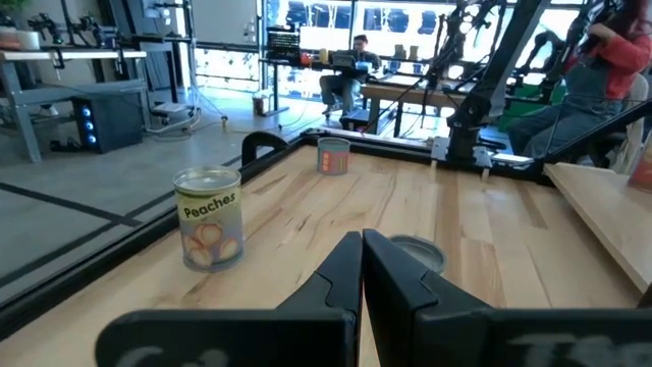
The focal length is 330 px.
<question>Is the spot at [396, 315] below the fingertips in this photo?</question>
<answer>Yes.</answer>
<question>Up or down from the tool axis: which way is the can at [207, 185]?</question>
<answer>Down.</answer>
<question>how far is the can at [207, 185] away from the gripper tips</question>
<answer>About 26.4 cm.</answer>
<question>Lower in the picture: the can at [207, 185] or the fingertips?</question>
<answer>The fingertips.</answer>
